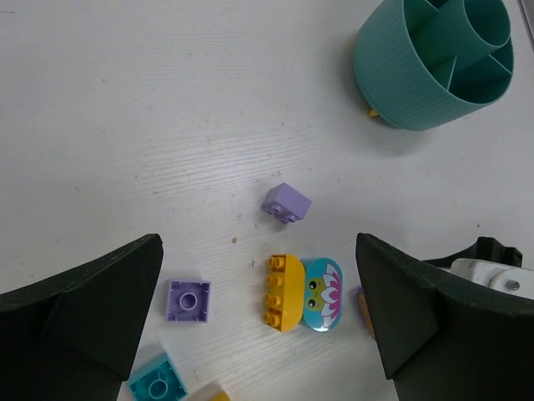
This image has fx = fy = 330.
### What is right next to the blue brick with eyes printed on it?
A yellow brick with studs

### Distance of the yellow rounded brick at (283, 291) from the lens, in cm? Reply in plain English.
27 centimeters, roughly.

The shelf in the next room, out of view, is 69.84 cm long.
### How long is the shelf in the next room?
69.84 cm

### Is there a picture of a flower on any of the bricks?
Yes, on one

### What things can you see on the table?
Toy bricks and a teal divided container

